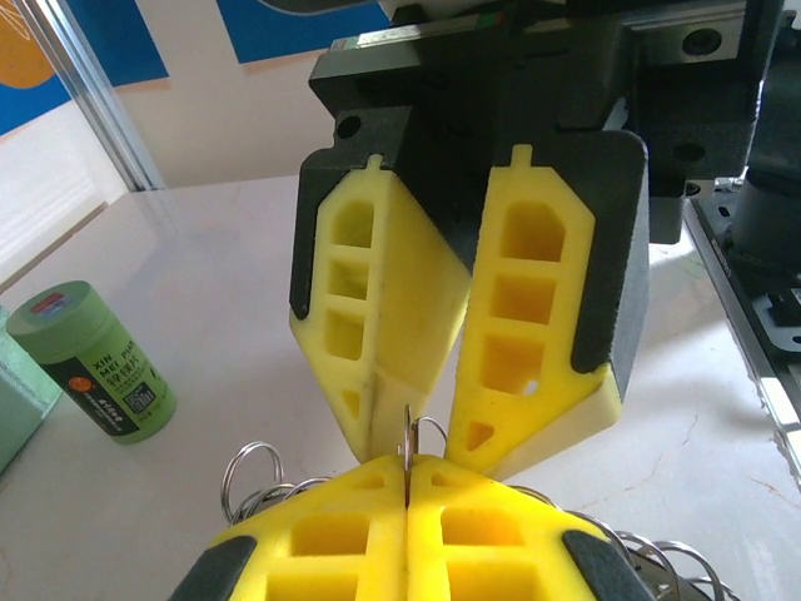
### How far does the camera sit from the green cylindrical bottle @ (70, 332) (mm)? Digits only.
283

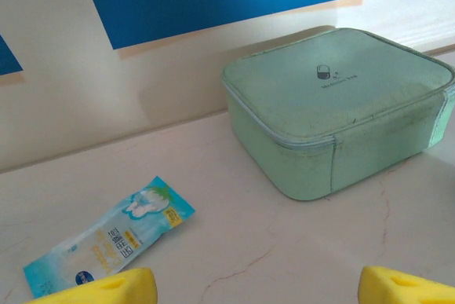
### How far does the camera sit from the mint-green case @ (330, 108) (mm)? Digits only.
344

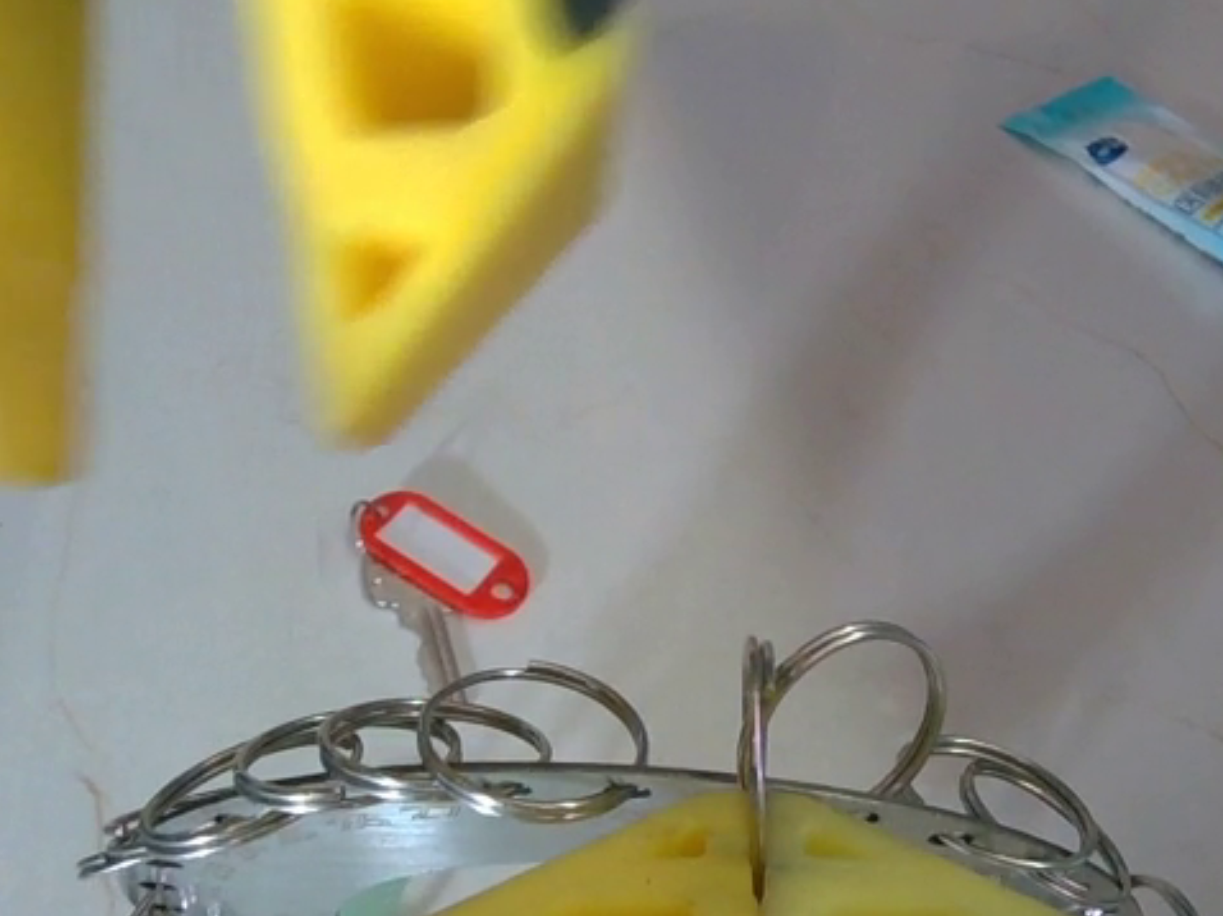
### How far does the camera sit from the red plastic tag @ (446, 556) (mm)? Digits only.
264

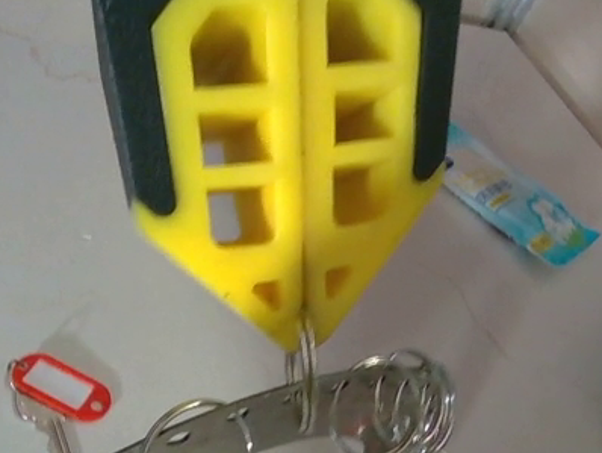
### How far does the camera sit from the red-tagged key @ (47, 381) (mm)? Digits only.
282

